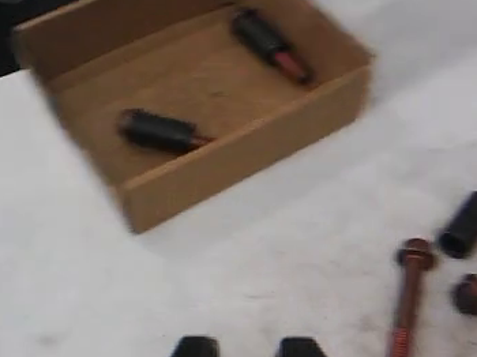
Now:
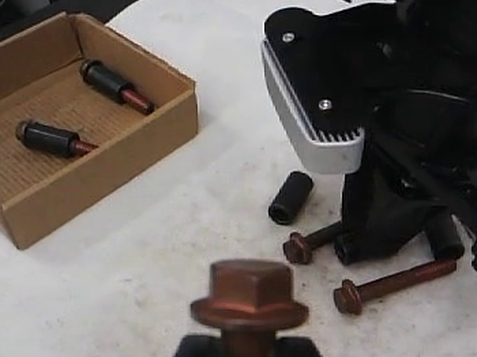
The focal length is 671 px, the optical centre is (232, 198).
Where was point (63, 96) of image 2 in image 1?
[205, 46]
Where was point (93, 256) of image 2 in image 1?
[217, 256]
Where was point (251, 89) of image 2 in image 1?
[430, 71]
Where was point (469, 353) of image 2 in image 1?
out of view
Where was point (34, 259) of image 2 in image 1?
[150, 250]
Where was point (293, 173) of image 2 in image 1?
out of view
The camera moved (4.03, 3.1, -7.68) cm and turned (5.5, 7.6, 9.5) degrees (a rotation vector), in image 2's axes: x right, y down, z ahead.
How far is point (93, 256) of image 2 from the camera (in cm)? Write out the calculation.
Same point in image 1: (217, 256)
Lens distortion: small
With the camera's turn undone = (217, 256) rotated by (-5.5, -7.6, -9.5) degrees = (142, 332)
Disparity in y = 332 - 256 = 76 px
Pixels from centre = 332 - 198 = 134 px
Depth = (focal length * move down - pixels from centre * move ahead) / disparity = (671 * 3.1 - 134 * (-7.68)) / 76 = (2080.1 - (-1029.12)) / 76 = 3109.22 / 76 = 40.9 cm
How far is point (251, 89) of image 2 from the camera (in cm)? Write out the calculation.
Same point in image 1: (430, 71)
Lens distortion: small
With the camera's turn undone = (430, 71) rotated by (-5.5, -7.6, -9.5) degrees = (317, 117)
Disparity in x = 317 - 251 = 66 px
Pixels from centre = 317 - 232 = 85 px
Depth = (focal length * move right - pixels from centre * move ahead) / disparity = (671 * 4.03 - 85 * (-7.68)) / 66 = (2704.13 - (-652.8)) / 66 = 3356.93 / 66 = 50.9 cm
